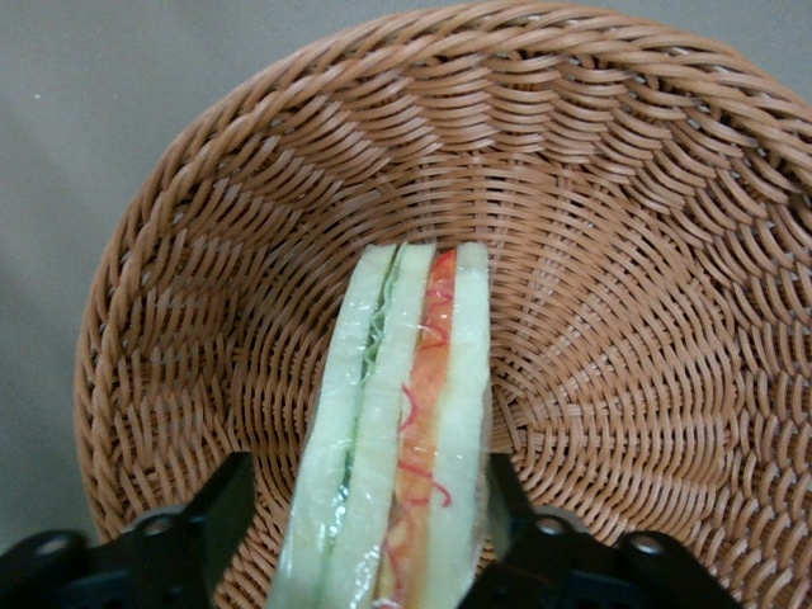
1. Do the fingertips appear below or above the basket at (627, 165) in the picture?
below
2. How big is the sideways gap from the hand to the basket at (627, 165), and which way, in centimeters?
right 9.1 centimeters
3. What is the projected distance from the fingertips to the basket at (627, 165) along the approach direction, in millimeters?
30 millimeters
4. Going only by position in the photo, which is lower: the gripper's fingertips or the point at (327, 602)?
the point at (327, 602)
